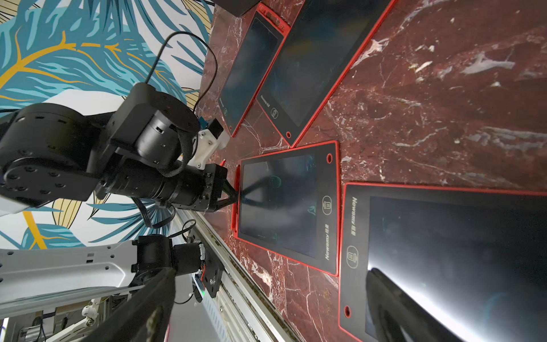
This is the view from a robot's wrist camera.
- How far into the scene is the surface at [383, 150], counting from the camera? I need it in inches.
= 7.5
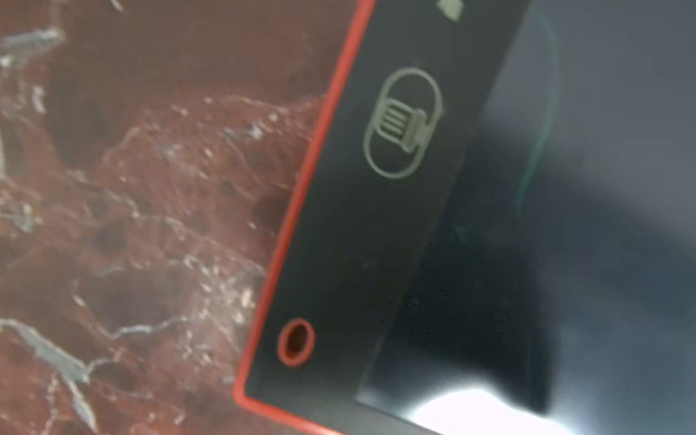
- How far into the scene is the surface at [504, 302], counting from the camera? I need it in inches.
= 3.8
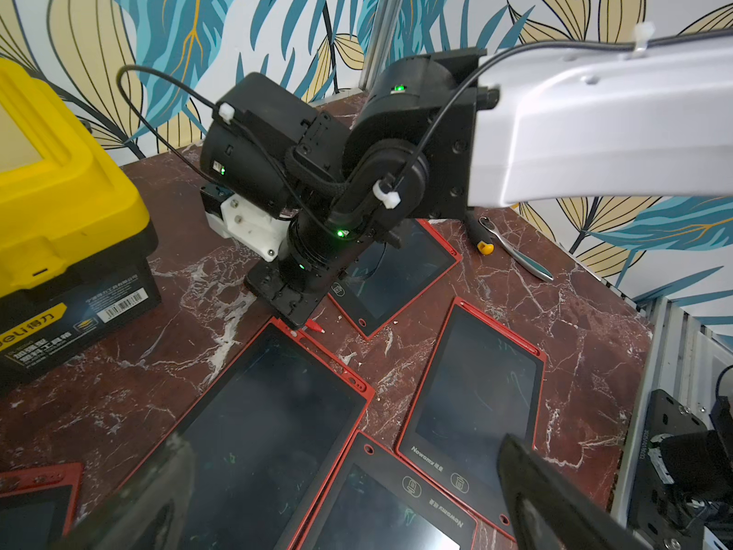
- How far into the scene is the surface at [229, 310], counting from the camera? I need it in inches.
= 13.8
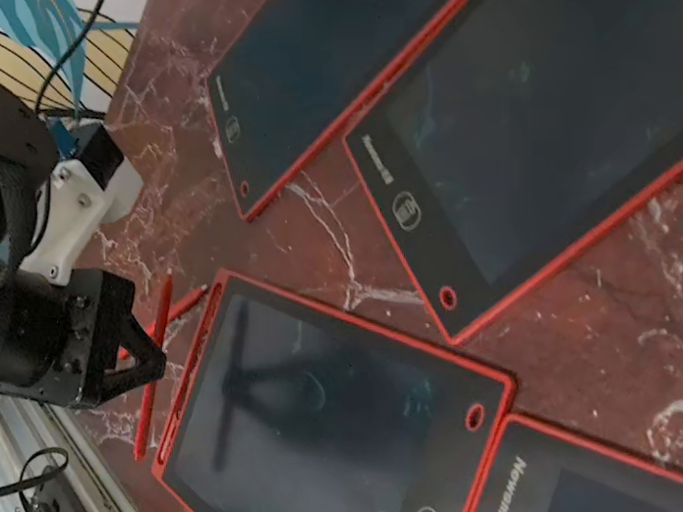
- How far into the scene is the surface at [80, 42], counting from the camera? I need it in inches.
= 25.8
